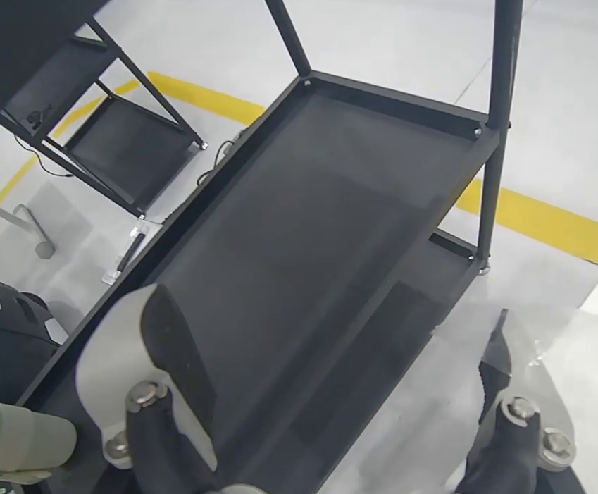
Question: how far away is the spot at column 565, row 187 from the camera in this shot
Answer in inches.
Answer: ~29.9 inches

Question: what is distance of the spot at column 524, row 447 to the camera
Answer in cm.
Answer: ~6.4 centimetres

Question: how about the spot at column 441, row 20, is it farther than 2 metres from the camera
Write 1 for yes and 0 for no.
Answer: 0

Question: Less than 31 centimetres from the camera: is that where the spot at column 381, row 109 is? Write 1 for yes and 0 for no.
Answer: 0

